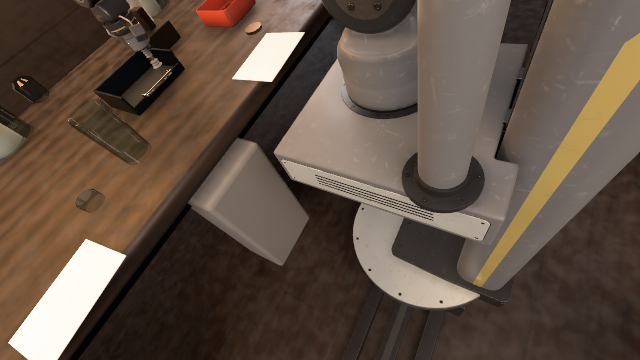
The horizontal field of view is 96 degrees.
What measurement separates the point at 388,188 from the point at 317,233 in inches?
35.84

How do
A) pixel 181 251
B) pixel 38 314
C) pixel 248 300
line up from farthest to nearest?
pixel 181 251
pixel 248 300
pixel 38 314

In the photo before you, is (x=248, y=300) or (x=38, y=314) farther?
(x=248, y=300)

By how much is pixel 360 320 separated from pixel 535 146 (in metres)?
0.850

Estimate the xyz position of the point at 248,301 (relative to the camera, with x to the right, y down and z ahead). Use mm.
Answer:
(-288, 490, 1160)

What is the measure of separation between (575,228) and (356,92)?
1.035 metres

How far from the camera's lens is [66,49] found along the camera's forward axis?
78.45 inches

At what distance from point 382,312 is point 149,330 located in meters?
0.973

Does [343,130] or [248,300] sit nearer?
[343,130]

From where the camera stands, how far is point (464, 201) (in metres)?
0.311

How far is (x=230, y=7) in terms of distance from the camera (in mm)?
815

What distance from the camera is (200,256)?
52.75 inches

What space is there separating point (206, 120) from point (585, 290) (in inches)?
46.86

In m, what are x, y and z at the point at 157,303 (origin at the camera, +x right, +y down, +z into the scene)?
(-0.717, 0.545, 1.270)

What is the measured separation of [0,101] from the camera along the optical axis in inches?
70.73

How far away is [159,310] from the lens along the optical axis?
4.098ft

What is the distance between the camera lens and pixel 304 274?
115.6 centimetres

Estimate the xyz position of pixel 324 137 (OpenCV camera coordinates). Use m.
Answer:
(0.007, -0.063, 0.428)

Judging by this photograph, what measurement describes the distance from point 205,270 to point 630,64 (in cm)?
140.0

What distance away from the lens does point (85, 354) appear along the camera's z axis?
48.61 inches

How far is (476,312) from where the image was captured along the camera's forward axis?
36.63 inches

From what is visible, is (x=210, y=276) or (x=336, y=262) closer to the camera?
(x=336, y=262)

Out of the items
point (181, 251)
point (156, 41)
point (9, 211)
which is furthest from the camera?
point (181, 251)
